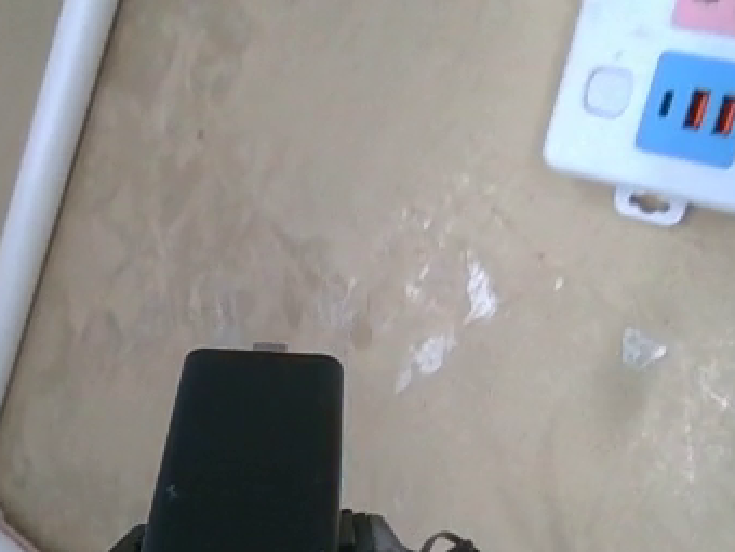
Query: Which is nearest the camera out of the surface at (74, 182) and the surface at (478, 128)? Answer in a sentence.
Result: It looks like the surface at (478, 128) is nearer.
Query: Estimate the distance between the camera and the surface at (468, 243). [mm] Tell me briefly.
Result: Estimated at 408 mm.
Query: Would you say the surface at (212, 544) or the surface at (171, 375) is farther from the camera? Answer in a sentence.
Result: The surface at (171, 375) is the farther one.
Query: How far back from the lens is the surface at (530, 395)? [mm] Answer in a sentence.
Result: The camera is 400 mm from the surface at (530, 395).
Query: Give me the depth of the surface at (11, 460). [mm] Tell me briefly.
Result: Depth: 560 mm.
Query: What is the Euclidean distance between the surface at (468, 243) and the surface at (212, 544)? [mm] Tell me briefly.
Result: approx 305 mm
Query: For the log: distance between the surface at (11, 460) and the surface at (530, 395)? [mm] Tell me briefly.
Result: Estimated: 339 mm.
